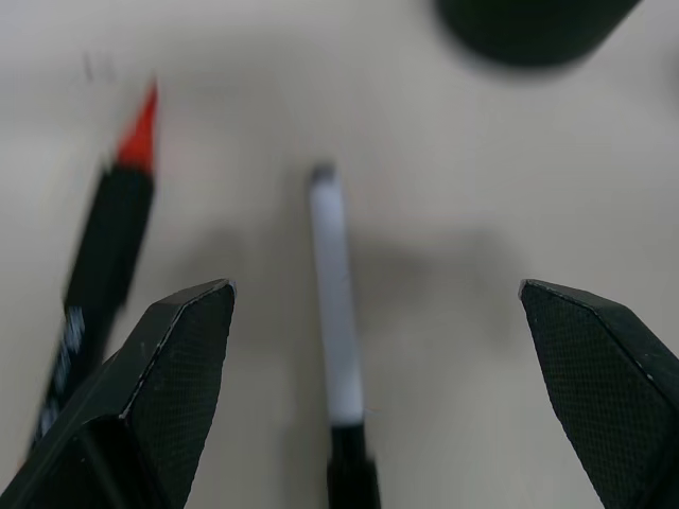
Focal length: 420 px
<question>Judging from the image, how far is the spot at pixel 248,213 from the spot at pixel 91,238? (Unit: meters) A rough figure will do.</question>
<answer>Somewhere around 0.05 meters.</answer>
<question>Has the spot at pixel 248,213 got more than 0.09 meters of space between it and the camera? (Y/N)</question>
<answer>Y.</answer>
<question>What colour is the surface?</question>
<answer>Pale greyish white</answer>
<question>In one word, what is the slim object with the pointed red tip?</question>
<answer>Marker</answer>
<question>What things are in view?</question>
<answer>Two marker-like objects and part of a dark rounded object lie on a pale surface, with two black gripper fingers at the edges.</answer>
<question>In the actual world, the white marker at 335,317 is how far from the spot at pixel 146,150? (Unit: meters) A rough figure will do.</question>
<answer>Roughly 0.08 meters.</answer>
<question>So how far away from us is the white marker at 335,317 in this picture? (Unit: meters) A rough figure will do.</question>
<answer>0.12 meters.</answer>
